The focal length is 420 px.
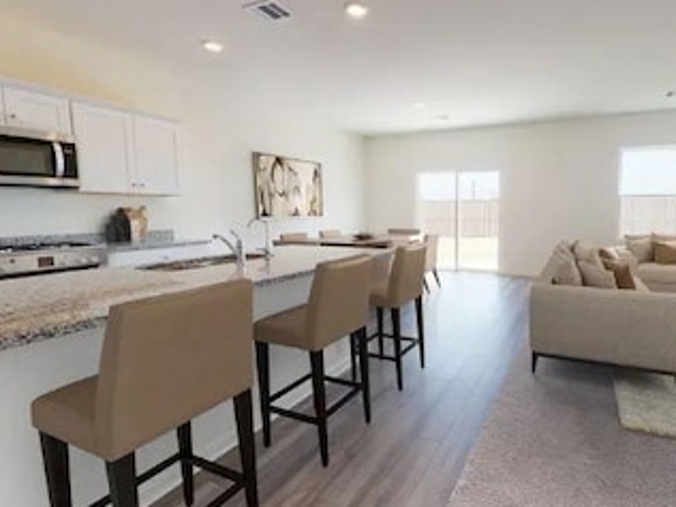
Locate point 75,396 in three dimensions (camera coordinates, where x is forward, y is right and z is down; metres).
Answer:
(1.50, -0.73, 0.42)

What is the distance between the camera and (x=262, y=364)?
223 cm

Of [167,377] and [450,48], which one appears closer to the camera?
[167,377]

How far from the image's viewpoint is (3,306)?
160 centimetres

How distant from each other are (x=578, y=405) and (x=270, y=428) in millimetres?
1787

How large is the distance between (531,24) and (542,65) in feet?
3.19

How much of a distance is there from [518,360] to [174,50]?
4.01m

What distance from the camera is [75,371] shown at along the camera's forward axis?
70.1 inches

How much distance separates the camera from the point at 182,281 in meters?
2.03

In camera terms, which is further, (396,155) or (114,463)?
(396,155)

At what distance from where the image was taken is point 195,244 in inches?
184

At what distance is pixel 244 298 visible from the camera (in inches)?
62.1

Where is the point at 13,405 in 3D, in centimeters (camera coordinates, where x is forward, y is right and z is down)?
(162, -96, 47)

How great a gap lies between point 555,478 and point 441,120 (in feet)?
18.6

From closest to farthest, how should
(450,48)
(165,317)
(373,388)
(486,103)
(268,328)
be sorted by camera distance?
1. (165,317)
2. (268,328)
3. (373,388)
4. (450,48)
5. (486,103)

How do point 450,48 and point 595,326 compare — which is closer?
point 595,326

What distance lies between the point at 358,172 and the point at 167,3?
5061mm

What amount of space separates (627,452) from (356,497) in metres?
1.33

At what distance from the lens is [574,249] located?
3.41m

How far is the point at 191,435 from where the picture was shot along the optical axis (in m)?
1.94

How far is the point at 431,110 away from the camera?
5741 millimetres

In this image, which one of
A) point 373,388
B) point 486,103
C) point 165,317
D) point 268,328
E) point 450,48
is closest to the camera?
point 165,317

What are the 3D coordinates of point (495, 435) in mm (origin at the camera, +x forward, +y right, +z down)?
(2148, 873, 967)
